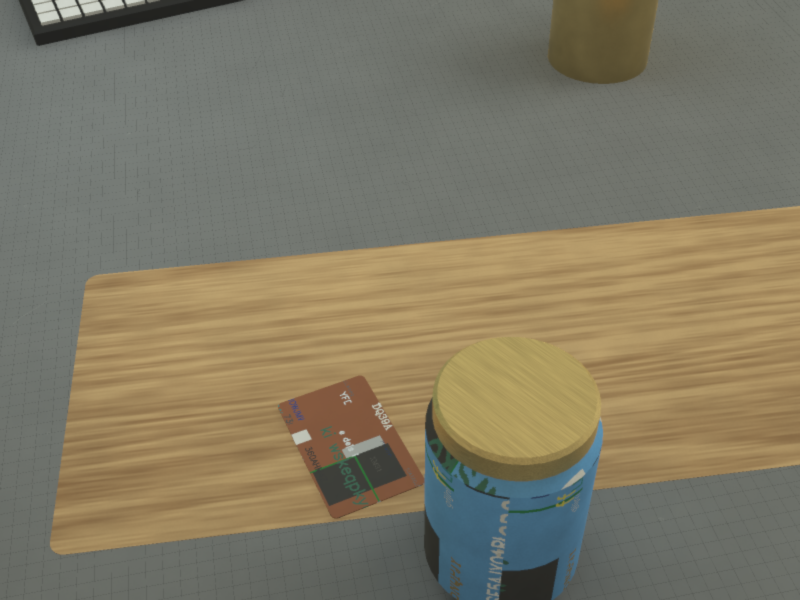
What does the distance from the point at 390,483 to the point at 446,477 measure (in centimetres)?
11.7

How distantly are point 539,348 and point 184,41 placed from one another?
56.3cm

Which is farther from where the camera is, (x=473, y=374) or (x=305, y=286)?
(x=305, y=286)

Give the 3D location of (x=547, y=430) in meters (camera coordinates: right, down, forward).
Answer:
(0.060, 0.053, 0.403)

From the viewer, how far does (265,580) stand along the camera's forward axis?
19.27 inches

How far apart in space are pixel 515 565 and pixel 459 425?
0.258 feet

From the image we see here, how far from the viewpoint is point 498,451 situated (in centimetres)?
39.5

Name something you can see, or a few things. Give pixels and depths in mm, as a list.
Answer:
- card [350,446]: 547 mm

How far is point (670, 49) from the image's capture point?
0.854 m

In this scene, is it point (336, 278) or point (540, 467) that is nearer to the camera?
point (540, 467)

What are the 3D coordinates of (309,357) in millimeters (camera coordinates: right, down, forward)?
(-54, 35, 597)

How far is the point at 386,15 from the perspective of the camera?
0.903m

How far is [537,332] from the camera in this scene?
0.610 meters

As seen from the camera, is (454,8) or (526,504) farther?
(454,8)

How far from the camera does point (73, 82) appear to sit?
0.827m

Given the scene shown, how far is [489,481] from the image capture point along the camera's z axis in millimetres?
405

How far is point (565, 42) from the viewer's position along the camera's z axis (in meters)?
0.807

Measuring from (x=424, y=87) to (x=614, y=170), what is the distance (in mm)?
180
